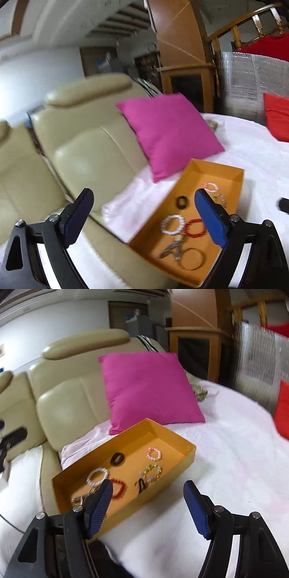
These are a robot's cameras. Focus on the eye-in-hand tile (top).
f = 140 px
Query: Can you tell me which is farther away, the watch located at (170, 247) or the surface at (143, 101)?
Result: The surface at (143, 101)
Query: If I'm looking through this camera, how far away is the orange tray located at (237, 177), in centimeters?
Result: 37.3 cm
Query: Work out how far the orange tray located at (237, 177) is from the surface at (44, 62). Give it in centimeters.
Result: 431.3 cm
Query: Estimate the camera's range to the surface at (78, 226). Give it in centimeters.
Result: 7.3 cm
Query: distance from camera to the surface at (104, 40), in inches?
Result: 130.0 in
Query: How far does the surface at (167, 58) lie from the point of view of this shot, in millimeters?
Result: 943 mm
